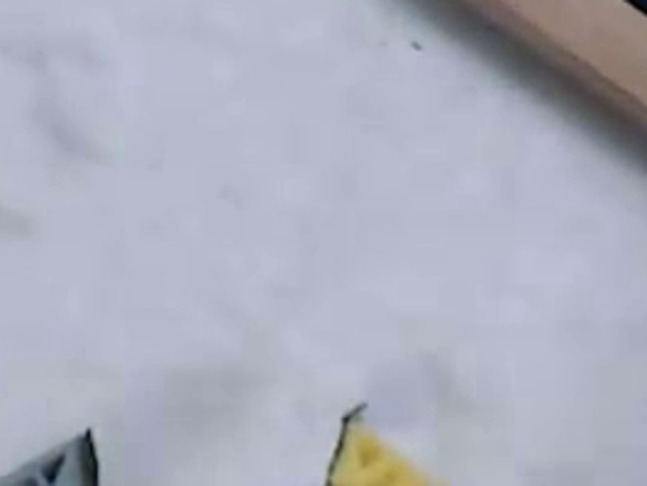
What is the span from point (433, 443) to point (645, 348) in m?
0.034

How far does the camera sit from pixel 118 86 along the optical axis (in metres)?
0.163

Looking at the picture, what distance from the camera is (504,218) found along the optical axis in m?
0.169

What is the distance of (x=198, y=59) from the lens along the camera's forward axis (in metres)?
0.164

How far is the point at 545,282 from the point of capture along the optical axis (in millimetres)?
169

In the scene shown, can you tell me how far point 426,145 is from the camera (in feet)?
0.549

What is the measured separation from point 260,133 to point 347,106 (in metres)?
0.013

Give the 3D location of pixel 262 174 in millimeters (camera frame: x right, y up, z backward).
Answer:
(-9, 10, -165)

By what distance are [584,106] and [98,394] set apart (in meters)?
0.083

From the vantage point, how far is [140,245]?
0.536ft

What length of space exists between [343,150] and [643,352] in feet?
0.175

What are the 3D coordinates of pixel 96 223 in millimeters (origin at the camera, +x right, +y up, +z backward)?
(-34, 3, -163)

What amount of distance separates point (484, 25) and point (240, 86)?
0.036m

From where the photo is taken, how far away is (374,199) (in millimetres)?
167

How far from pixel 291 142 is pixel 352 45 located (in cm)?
1.7

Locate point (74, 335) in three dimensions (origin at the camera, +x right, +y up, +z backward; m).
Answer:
(-0.037, -0.014, -0.163)

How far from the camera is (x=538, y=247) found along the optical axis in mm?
169

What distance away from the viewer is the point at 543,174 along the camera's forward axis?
16.9 cm
